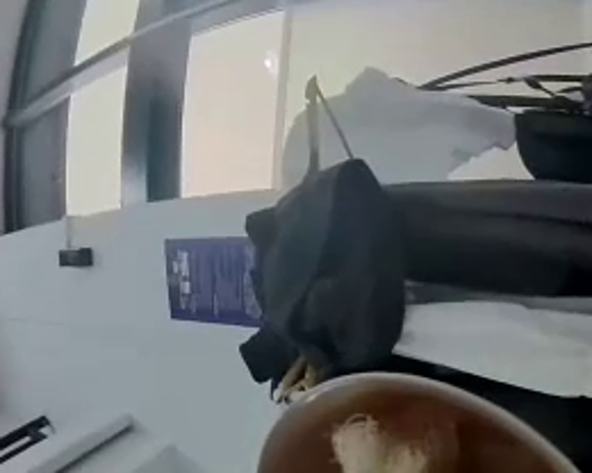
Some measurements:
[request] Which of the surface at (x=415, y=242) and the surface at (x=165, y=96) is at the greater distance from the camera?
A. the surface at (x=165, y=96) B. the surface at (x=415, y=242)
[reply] A.
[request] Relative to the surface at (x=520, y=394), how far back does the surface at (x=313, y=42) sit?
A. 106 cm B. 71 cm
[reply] A.
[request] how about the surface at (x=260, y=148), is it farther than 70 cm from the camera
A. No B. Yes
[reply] B.
